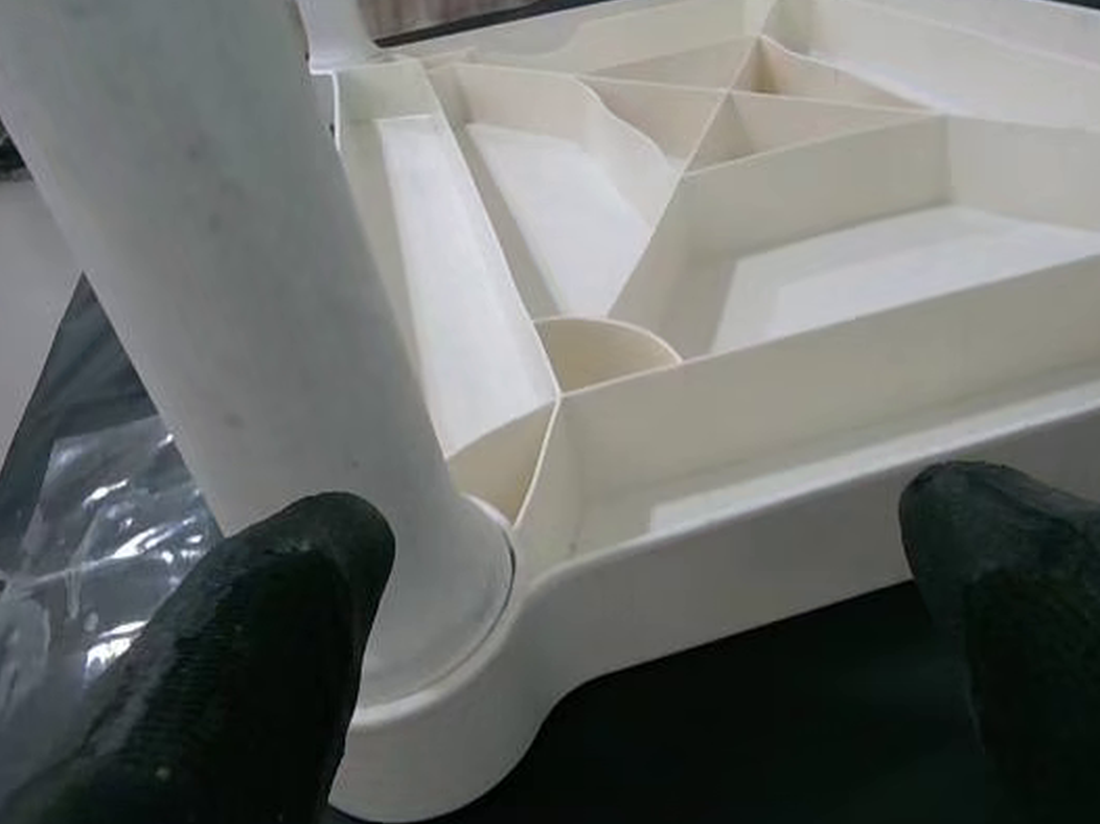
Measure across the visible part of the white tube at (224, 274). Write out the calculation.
Physical size ≈ 3.5 cm
Edges: (119, 331), (353, 206)
Size in pixels = √((353 − 119)² + (331 − 206)²) = 265 px
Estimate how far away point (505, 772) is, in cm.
15.5
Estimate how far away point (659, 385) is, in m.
0.17
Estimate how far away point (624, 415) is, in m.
0.17
